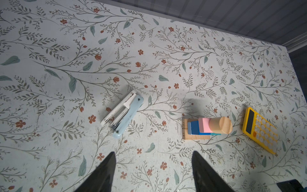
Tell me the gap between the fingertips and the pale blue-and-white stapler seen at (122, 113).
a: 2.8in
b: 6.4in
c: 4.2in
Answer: b
